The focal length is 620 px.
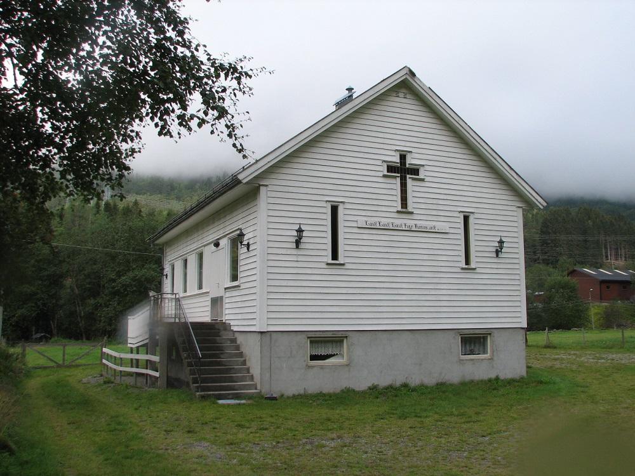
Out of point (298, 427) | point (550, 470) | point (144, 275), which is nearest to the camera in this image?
point (550, 470)

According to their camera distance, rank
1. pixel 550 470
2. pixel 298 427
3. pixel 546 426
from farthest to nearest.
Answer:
pixel 298 427, pixel 546 426, pixel 550 470

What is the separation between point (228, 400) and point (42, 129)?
704cm

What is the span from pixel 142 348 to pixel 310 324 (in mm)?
19571

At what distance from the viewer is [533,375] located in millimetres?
17719

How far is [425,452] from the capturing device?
893cm

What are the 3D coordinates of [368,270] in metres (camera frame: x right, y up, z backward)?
(1.31, -0.84, -15.98)

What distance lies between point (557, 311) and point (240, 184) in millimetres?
48737

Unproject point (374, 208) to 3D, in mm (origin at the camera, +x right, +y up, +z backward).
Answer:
(1509, 775, -16344)

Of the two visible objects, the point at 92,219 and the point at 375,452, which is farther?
the point at 92,219

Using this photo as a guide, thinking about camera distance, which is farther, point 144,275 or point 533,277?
point 533,277

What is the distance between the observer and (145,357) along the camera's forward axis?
1686cm

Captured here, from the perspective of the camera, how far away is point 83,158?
10492 mm

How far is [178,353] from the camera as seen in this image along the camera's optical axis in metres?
18.0

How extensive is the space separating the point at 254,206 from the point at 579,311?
49.5 m

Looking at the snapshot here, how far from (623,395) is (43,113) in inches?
529

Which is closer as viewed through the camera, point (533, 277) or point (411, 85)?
point (411, 85)

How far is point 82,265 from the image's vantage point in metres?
56.7

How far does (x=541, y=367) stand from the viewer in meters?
20.7

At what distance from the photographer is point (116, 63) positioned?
29.8ft

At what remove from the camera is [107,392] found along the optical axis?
54.9ft

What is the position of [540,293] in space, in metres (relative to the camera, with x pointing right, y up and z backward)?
(23.28, -5.80, -64.94)

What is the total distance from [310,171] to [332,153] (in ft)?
2.72
